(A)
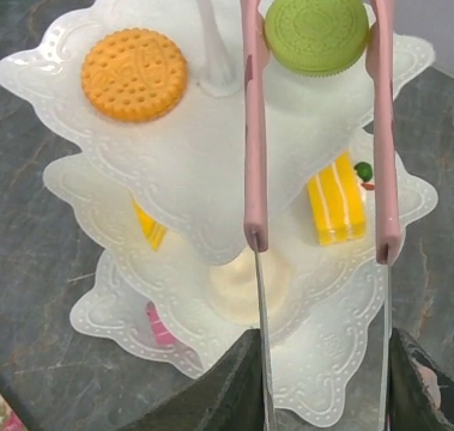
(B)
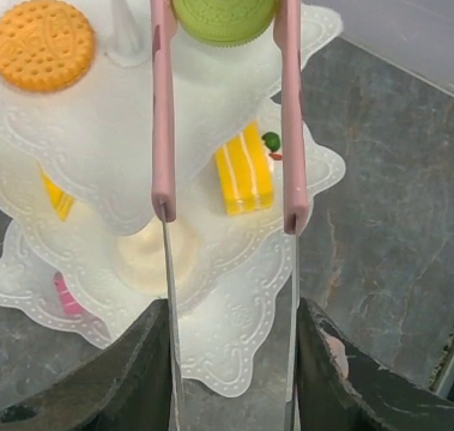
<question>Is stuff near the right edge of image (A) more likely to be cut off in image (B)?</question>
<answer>no</answer>
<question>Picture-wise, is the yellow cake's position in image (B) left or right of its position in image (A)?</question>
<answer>left</answer>
